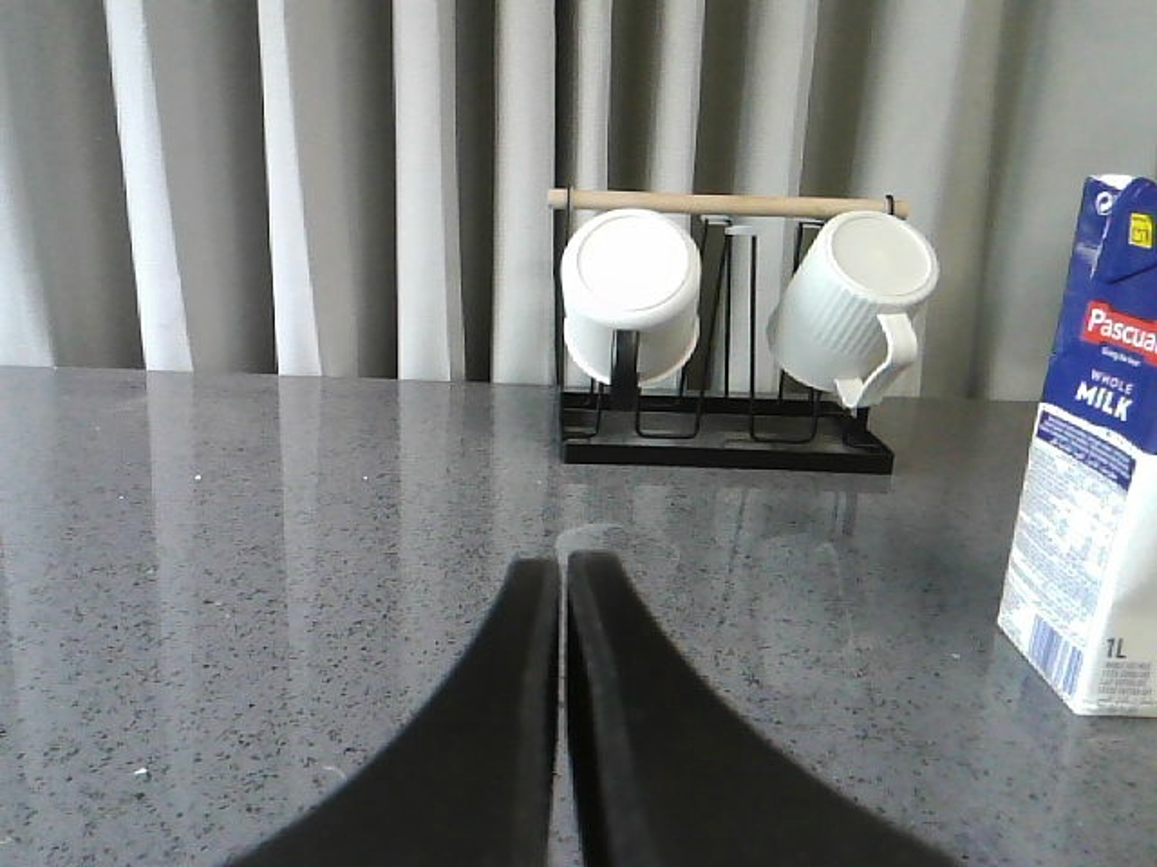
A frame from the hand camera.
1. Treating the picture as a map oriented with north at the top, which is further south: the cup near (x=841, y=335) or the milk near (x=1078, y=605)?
the milk
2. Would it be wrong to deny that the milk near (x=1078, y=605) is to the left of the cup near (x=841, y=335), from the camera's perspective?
no
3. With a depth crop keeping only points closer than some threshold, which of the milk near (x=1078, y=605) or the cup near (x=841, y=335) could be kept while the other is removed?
the milk
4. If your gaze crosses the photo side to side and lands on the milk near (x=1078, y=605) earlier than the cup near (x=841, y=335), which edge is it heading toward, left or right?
left
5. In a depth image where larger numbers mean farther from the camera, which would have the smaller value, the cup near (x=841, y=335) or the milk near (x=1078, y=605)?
the milk
